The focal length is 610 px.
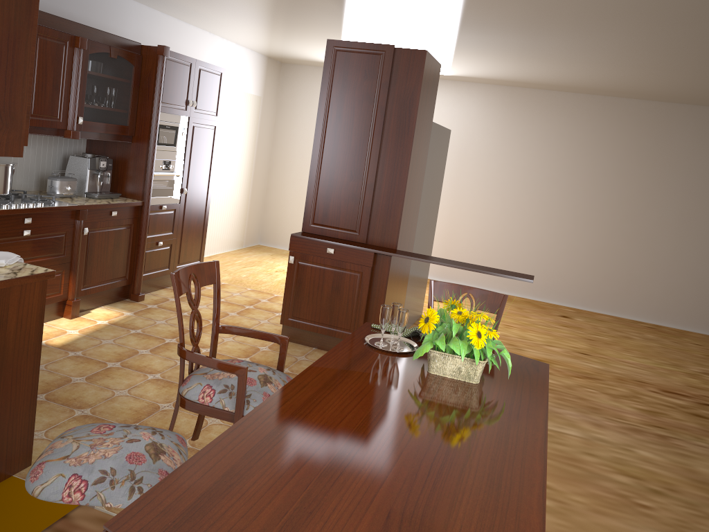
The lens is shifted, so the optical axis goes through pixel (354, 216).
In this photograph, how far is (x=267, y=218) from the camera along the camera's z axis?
27.3ft

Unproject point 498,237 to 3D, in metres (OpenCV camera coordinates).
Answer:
(1.74, 0.24, 7.39)

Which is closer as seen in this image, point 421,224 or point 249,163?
point 421,224

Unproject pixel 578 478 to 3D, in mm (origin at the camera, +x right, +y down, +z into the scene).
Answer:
(1120, 1306, 3061)

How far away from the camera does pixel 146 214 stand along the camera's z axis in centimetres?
486

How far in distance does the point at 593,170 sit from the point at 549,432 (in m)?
4.21

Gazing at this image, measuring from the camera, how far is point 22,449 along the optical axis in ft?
8.00

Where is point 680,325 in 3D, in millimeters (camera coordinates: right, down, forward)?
(3643, 1215, 6830)

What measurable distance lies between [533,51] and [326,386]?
4.00m

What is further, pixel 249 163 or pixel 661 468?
pixel 249 163

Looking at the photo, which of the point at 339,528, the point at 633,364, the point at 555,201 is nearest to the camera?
the point at 339,528

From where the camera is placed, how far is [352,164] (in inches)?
172

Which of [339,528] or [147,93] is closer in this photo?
[339,528]

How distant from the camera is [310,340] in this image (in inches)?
174

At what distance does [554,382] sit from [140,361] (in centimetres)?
287

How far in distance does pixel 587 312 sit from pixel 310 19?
453cm

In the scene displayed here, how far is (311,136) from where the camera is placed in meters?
8.06

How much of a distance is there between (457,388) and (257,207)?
21.1 ft

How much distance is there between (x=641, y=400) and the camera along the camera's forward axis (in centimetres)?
433

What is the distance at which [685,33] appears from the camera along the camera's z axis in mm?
3780

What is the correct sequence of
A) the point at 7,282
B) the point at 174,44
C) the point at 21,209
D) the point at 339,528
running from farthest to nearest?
1. the point at 174,44
2. the point at 21,209
3. the point at 7,282
4. the point at 339,528

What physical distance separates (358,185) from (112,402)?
6.93 ft

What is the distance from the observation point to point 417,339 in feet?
7.82
